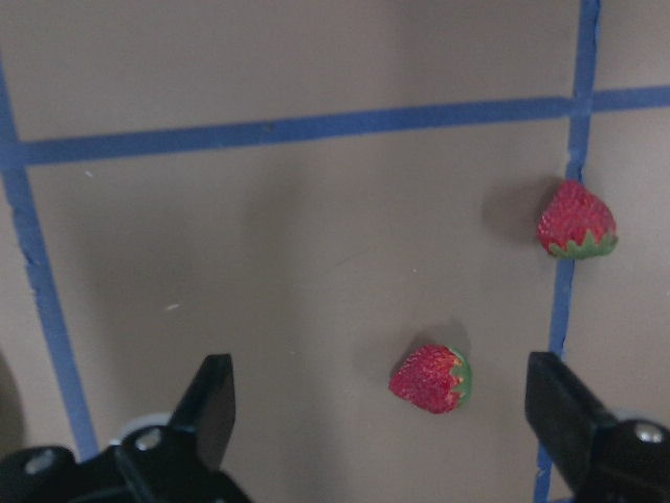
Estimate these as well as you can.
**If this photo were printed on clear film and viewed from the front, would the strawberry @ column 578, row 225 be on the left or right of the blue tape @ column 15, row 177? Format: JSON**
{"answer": "right"}

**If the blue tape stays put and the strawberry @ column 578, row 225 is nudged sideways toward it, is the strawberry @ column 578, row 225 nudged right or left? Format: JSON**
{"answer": "left"}

